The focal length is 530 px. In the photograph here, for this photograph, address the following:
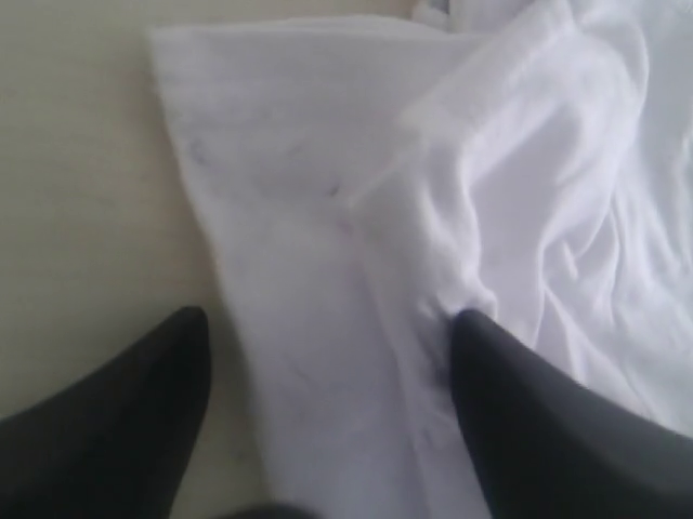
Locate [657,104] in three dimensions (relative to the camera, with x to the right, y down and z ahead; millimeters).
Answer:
(111, -46, 190)

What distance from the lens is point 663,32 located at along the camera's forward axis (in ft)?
0.617

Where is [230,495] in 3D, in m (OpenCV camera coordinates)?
(-0.028, 0.065, 0.133)

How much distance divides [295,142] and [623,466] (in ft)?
0.335

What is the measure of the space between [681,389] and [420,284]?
0.128 m

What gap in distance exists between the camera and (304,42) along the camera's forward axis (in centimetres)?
14.0

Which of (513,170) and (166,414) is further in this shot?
(513,170)

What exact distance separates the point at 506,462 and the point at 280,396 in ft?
0.207

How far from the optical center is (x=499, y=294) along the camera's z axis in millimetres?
149

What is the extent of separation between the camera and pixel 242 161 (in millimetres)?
133

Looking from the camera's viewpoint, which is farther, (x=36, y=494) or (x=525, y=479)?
(x=525, y=479)

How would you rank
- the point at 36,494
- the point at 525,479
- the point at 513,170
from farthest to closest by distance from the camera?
the point at 513,170, the point at 525,479, the point at 36,494

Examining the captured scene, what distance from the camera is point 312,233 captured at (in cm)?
13.7

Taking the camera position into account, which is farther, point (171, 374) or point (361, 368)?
point (361, 368)

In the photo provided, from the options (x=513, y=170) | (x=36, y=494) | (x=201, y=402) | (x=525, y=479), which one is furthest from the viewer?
(x=513, y=170)

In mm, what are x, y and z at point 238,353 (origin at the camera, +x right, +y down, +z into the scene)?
(-26, 30, 134)

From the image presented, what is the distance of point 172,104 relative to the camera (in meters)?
0.127

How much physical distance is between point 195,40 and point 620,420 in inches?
4.64

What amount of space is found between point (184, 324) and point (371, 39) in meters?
0.090

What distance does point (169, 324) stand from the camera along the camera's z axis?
10.3cm

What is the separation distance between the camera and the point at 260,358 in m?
0.134

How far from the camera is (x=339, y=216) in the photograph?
0.455 ft

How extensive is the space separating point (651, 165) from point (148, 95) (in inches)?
6.56
